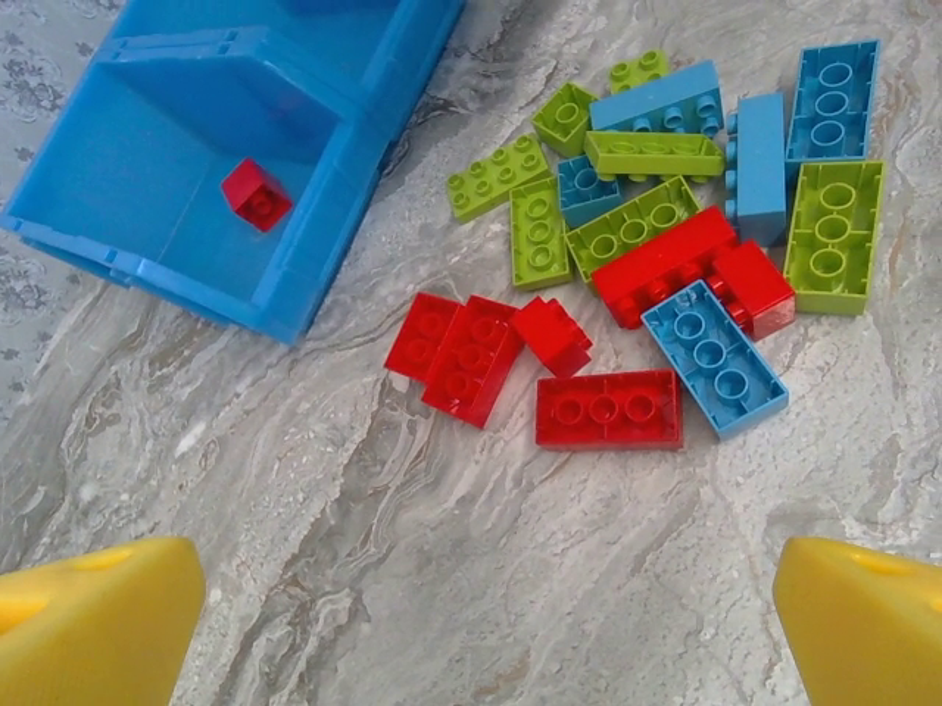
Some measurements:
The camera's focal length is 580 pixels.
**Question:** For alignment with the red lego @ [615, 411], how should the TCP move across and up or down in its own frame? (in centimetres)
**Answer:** 5.8 cm right; 6.2 cm down.

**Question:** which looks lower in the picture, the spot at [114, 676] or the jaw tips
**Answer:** The spot at [114, 676].

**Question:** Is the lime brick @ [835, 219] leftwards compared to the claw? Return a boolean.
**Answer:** False

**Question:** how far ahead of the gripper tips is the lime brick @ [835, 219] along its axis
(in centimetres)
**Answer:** 17.6 cm.

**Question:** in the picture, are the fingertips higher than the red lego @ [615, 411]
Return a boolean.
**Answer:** False.

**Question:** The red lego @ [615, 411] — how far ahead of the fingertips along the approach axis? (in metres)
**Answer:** 0.153 m.

